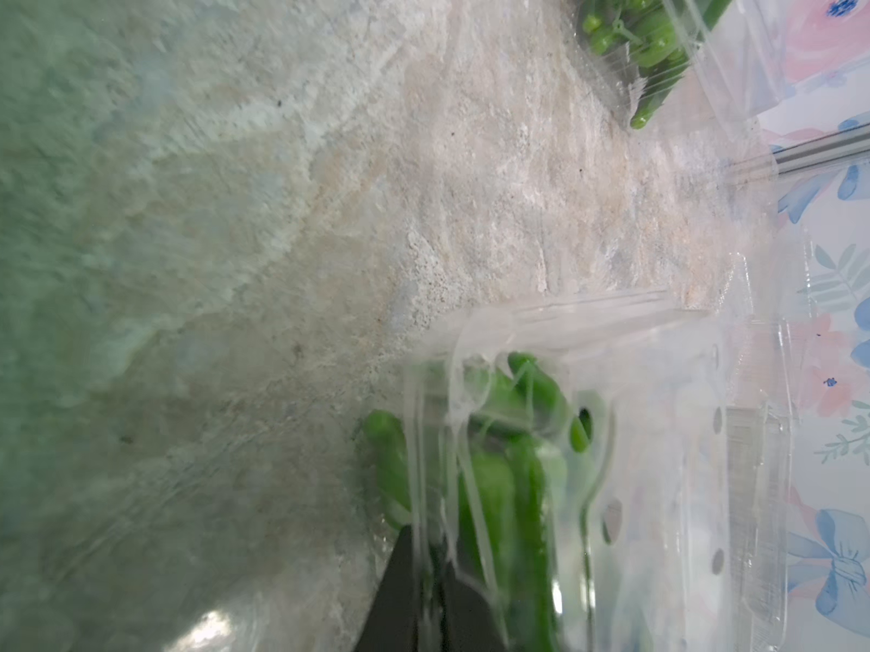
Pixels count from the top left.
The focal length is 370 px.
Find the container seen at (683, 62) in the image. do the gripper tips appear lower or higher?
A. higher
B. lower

B

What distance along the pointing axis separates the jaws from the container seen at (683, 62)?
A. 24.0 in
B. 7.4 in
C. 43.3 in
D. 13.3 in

B

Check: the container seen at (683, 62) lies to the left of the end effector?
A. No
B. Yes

A

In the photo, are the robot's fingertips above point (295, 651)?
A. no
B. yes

B

